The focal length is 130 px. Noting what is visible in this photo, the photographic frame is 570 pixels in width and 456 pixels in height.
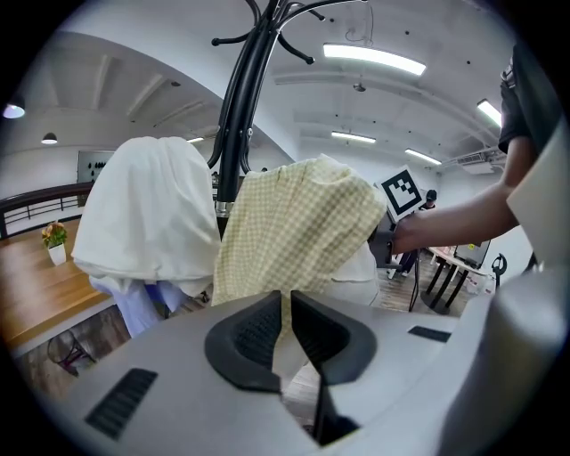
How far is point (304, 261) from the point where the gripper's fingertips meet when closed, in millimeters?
26

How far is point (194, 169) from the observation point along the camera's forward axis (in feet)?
0.36

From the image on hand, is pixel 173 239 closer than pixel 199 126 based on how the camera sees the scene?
Yes

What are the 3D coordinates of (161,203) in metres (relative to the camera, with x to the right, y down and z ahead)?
(-0.102, -0.020, 0.087)

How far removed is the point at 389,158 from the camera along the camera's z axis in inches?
143.36

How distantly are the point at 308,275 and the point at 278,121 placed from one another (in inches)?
143.25

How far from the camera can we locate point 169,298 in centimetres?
14.3

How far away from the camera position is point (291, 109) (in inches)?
118.16

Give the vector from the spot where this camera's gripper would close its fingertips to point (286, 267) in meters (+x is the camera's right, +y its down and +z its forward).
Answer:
(-0.007, -0.018, 0.007)

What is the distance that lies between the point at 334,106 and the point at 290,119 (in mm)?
1244

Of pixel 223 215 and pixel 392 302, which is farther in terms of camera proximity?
pixel 392 302

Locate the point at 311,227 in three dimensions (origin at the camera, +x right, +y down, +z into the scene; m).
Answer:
(0.023, 0.000, 0.116)

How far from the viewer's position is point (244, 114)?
16.0cm

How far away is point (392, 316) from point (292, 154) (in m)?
4.64

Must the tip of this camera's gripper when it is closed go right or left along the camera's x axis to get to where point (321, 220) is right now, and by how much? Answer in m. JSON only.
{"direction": "right", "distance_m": 0.024}

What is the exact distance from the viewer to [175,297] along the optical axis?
0.493ft

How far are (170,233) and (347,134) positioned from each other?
4.40 meters

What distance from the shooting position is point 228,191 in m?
0.19

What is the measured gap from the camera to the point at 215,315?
2.55 inches

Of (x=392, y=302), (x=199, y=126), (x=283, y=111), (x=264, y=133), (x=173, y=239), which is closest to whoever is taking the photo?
(x=173, y=239)

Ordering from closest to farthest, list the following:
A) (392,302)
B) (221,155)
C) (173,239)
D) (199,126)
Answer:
1. (173,239)
2. (221,155)
3. (392,302)
4. (199,126)

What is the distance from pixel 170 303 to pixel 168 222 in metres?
0.14

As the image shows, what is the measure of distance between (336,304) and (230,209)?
189 mm

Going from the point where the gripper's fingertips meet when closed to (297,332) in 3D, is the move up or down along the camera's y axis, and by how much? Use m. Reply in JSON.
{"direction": "down", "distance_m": 0.032}

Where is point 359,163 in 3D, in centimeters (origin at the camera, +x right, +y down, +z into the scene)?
(253.8, -222.1, 401.3)

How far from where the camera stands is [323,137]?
4.09m

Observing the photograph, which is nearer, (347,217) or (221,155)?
(347,217)
